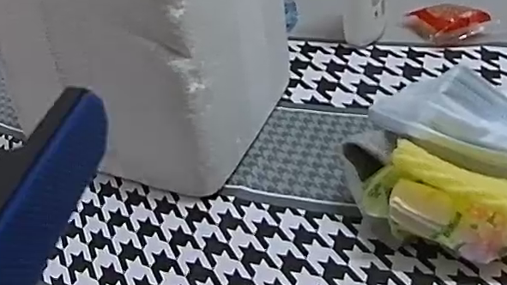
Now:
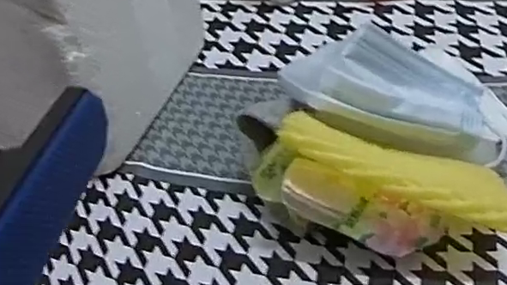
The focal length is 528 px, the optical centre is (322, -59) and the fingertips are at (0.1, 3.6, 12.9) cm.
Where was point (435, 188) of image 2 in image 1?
out of view
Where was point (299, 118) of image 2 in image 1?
[407, 144]
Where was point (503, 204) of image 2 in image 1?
out of view
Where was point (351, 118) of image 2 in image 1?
[445, 146]
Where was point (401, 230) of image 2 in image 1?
[487, 240]
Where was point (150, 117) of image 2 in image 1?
[246, 145]
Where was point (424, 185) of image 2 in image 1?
out of view
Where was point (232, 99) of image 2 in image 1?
[320, 131]
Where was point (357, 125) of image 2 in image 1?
[450, 152]
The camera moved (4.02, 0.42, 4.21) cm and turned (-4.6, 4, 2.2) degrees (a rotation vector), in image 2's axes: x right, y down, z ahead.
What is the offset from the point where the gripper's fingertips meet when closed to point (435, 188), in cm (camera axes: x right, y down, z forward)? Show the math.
In image 1: out of view, so can't triangulate
Depth ≈ 20.6 cm
Right of the camera ≈ 4.9 cm
Down from the camera ≈ 10.6 cm
From the fingertips = (right, down, depth) - fingertips = (4.9, 10.6, 20.6) - (0.1, 3.6, 12.9) = (4.8, 7.0, 7.7) cm
Is that point where the fingertips would close? no
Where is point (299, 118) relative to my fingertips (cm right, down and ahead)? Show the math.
In image 1: (407, 144)
Lens distortion: too large to triangulate
Depth ≈ 23.9 cm
Right of the camera ≈ -1.1 cm
Down from the camera ≈ 8.4 cm
From the fingertips = (right, down, depth) - fingertips = (-1.1, 8.4, 23.9) - (0.1, 3.6, 12.9) = (-1.2, 4.8, 11.0) cm
Is that point where the fingertips would close? no
